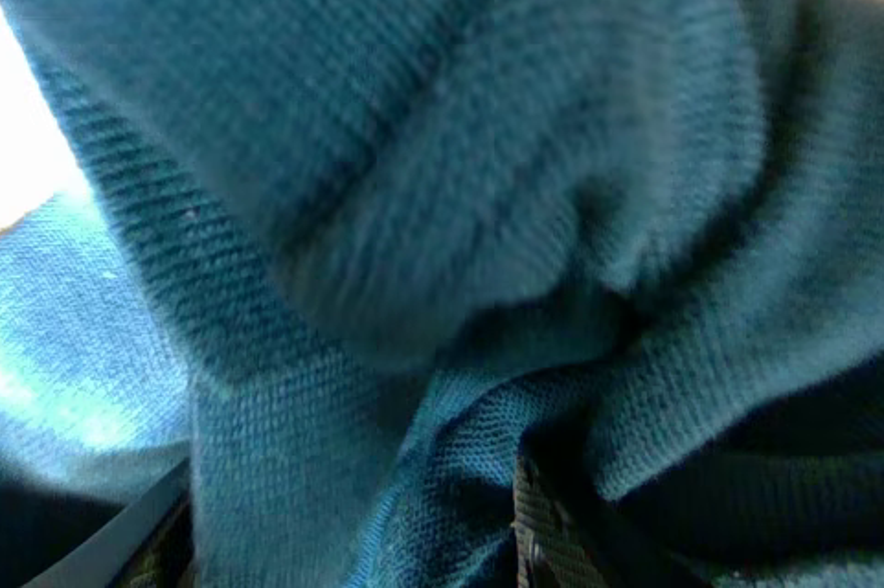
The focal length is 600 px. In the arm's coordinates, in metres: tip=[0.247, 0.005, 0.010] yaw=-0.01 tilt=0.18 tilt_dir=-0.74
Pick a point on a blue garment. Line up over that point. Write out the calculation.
Blue garment: at (526, 173)
Spot straight below the gripper: (372, 469)
Gap right in the image ≈ 0.021 m
Gap up in the image ≈ 0.048 m
Image right, in the arm's axes = (cos(yaw), sin(yaw)) = (cos(-0.01), sin(-0.01)) = (1.000, -0.010)
Image up, in the arm's axes = (-sin(yaw), cos(yaw)) = (0.010, 1.000)
Move = gap right · image right + gap up · image up = 0.021 · (1.000, -0.010) + 0.048 · (0.010, 1.000) = (0.021, 0.048) m
New position = tip + move = (0.247, 0.005) + (0.021, 0.048) = (0.268, 0.053) m
Length of the move = √(0.021² + 0.048²) = 0.052 m
Lined up before the move (within 0.02 m)? 0.052 ≥ 0.02, so no
